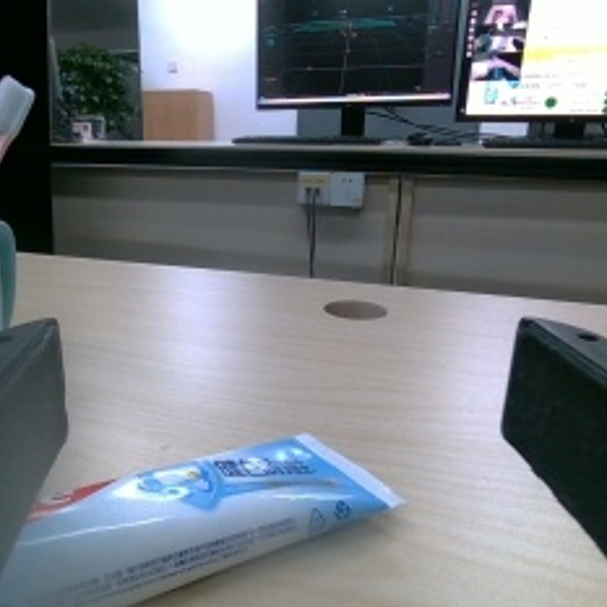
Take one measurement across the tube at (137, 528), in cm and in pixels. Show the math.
Actual span ≈ 3.6 cm
Endpoints: (119, 480), (161, 592)
Span in the image = sqrt((161 - 119)^2 + (592 - 480)^2) = 120 px
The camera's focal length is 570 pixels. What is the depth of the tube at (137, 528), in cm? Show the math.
Depth = focal length * actual span / span in the image = 570 * 3.6 / 120 = 17.1 cm
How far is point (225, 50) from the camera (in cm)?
265.6
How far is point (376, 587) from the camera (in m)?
0.177
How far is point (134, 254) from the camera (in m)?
1.693
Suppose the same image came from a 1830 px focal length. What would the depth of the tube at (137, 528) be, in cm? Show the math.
Depth = focal length * actual span / span in the image = 1830 * 3.6 / 120 = 54.9 cm
